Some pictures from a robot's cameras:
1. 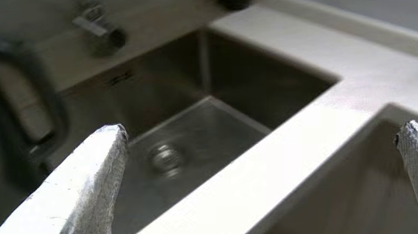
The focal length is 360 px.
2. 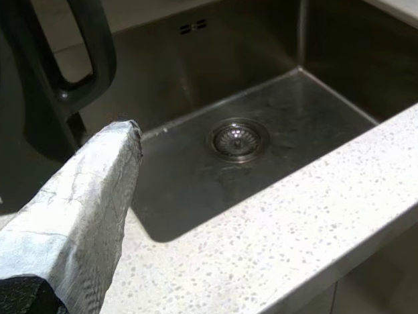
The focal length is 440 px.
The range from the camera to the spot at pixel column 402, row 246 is four hundred fifty-nine millimetres.
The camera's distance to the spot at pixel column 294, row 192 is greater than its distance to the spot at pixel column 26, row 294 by three hundred thirty-four millimetres.
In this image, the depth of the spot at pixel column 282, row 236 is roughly three hundred seventy-seven millimetres.
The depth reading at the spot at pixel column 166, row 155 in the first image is eight hundred seventy-three millimetres.
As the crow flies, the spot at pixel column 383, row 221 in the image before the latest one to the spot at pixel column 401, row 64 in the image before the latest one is three hundred fifty-six millimetres.
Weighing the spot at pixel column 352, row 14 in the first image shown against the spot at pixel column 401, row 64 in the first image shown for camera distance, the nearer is the spot at pixel column 401, row 64 in the first image shown.
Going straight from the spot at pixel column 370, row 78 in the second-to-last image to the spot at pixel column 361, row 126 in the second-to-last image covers one hundred forty-one millimetres.
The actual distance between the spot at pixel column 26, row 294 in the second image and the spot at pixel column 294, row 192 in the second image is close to three hundred fifty-two millimetres.
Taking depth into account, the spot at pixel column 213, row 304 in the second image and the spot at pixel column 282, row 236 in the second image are eighty-five millimetres apart.
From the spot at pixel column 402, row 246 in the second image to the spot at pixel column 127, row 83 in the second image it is four hundred ninety-two millimetres.
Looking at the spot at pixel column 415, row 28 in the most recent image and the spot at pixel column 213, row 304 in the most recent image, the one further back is the spot at pixel column 415, row 28 in the most recent image.
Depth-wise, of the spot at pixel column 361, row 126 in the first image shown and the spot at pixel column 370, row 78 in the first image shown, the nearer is the spot at pixel column 361, row 126 in the first image shown.
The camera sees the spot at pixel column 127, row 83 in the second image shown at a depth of seven hundred thirty-five millimetres.
